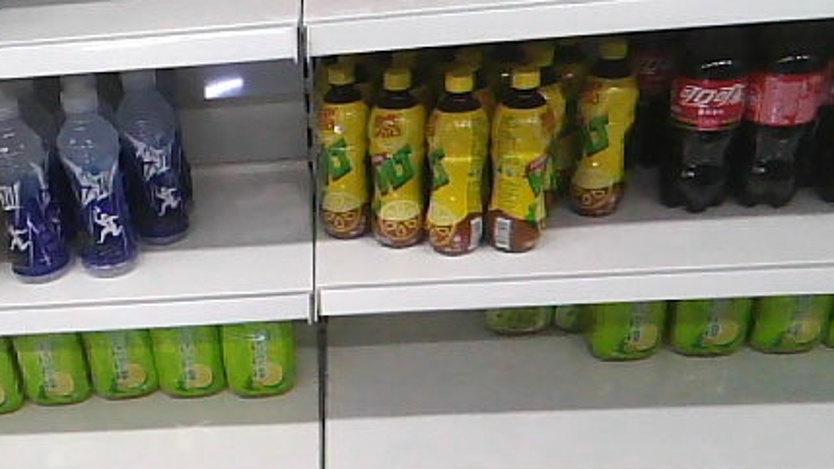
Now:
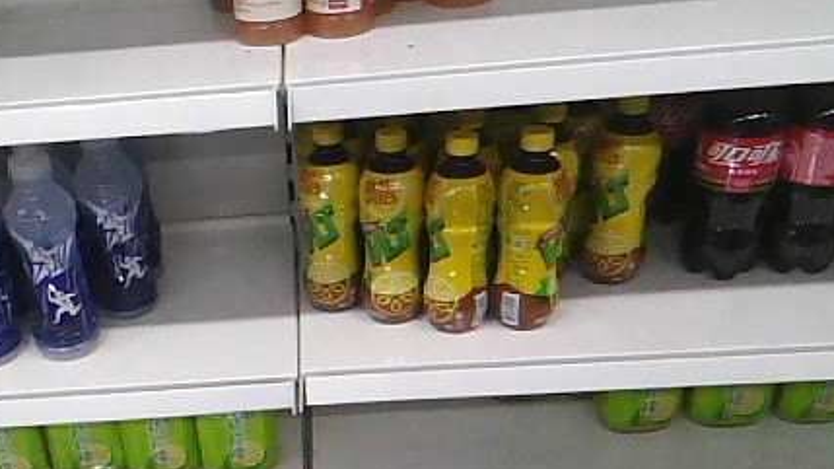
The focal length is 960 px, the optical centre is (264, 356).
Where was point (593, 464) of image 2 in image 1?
[582, 387]
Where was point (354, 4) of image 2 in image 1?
out of view
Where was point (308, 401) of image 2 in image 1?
[322, 312]
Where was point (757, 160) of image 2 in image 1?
[723, 101]
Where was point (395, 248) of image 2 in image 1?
[400, 177]
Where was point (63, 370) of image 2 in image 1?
[105, 285]
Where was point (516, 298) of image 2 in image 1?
[507, 223]
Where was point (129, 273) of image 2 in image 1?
[164, 202]
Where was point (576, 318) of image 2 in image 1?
[563, 243]
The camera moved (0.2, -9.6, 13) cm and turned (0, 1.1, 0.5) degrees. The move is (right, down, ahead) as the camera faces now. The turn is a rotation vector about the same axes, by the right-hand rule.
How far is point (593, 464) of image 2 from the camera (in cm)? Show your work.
Same point in image 1: (582, 387)
Lens distortion: small
Corrected for the turn = (582, 387) rotated by (0, -1.1, -0.5) degrees = (562, 384)
Parallax in y = 384 − 464 = -80 px
Pixels from centre = 384 − 356 = 28 px
Depth = (focal length × move down − pixels from centre × move ahead) ÷ parallax = (960 × (-9.6) − 28 × 13) ÷ (-80) = (-9216 − 364) ÷ (-80) = -9580 ÷ (-80) = 119.8 cm
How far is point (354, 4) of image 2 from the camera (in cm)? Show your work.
Same point in image 1: out of view, so can't triangulate
Depth by eye ≈ 88.1 cm
